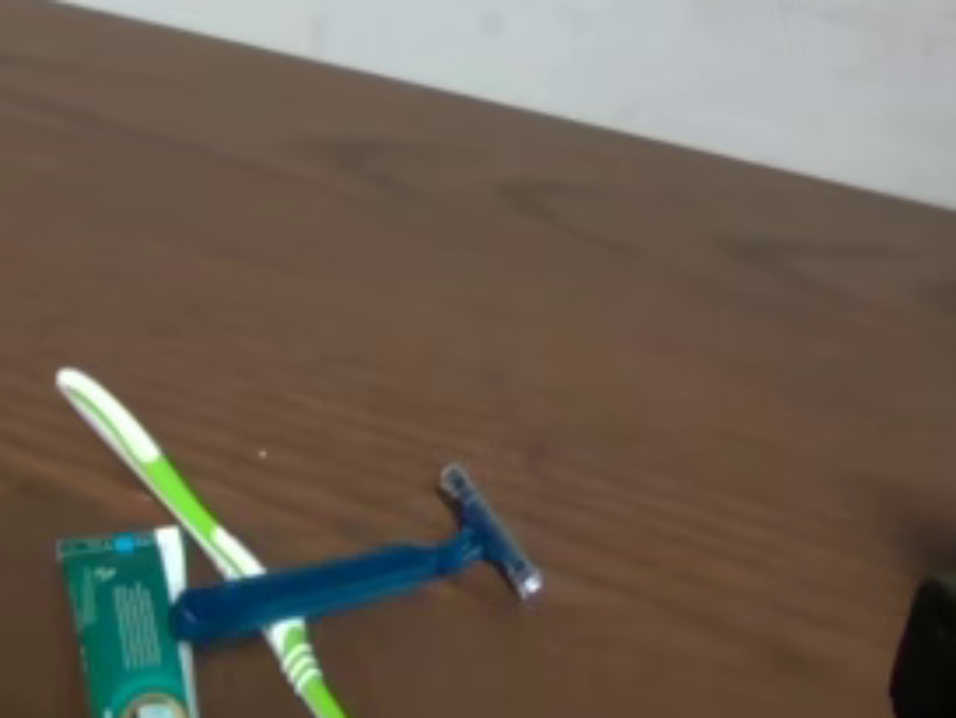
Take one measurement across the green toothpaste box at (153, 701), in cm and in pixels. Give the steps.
Real size ≈ 2.4 cm
Edges: (88, 710), (196, 696)
Size in the image = sqrt((196 - 88)^2 + (710 - 696)^2) = 109 px
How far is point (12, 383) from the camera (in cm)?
36.1
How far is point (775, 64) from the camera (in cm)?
58.9
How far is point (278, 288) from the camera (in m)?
0.434
